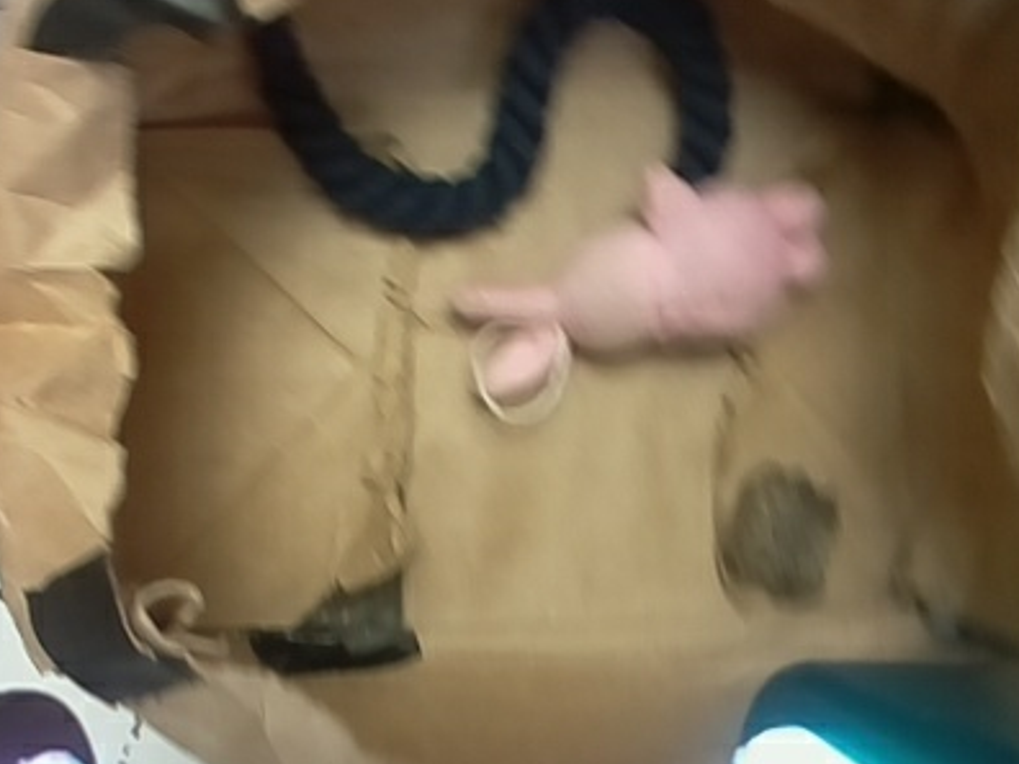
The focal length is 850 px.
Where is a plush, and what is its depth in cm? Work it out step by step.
Pixel: (711, 261)
Endpoints: (477, 337), (824, 208)
Size in pixels = √((824 − 477)² + (337 − 208)²) = 370 px
Actual size ≈ 10.5 cm
Distance from the camera = focal length × actual size ÷ size in pixels = 850 × 10.5 ÷ 370 = 24.1 cm
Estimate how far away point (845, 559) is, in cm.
26.2
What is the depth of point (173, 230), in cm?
26.5
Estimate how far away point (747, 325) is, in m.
0.235
